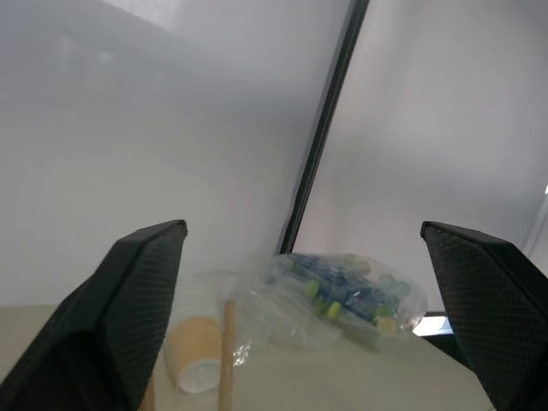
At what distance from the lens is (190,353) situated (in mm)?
390

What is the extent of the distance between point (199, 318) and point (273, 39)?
0.640 m

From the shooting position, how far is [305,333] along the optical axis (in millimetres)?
513

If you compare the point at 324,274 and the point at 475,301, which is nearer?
the point at 475,301

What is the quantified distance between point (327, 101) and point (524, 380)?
89.8cm

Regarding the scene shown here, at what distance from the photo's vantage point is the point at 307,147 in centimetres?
92.2

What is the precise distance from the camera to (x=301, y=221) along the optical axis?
3.226 ft

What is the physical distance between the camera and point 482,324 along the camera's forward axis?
0.243 ft

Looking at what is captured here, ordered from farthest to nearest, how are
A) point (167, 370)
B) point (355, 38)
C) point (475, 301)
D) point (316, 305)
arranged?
point (355, 38)
point (316, 305)
point (167, 370)
point (475, 301)

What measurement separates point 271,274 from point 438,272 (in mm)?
579

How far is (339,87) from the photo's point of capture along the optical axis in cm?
89.2

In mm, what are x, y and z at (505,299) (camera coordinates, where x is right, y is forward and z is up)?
(47, 68, -19)

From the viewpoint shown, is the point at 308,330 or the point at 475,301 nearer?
the point at 475,301

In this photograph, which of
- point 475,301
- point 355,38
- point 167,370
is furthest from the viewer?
point 355,38

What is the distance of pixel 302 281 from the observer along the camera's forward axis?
25.99 inches

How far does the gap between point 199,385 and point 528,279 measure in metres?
0.397

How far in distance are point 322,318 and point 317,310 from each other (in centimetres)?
1.9

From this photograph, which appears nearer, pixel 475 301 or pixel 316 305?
pixel 475 301

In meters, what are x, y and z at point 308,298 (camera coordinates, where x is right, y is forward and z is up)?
(0.066, 0.623, -0.166)

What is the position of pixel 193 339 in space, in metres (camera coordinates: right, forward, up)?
(-0.093, 0.403, -0.157)

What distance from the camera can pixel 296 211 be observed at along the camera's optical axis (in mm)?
940

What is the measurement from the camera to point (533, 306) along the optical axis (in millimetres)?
61

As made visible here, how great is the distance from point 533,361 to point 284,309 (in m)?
0.490
